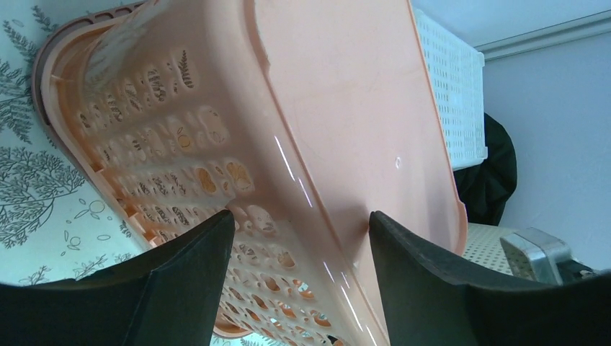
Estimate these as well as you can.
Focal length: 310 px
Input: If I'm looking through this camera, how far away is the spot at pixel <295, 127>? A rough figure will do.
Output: I'd estimate 116 mm.
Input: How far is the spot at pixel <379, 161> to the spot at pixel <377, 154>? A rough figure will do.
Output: It's about 4 mm.
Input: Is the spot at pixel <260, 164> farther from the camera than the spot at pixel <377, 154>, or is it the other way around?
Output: The spot at pixel <377, 154>, by depth.
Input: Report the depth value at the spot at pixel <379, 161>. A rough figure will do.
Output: About 159 mm from the camera.
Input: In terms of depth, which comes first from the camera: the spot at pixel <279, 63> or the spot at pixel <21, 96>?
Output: The spot at pixel <279, 63> is in front.
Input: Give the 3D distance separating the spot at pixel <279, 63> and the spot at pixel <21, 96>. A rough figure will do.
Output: I get 182 mm.
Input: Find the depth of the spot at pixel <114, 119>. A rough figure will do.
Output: Roughly 164 mm.
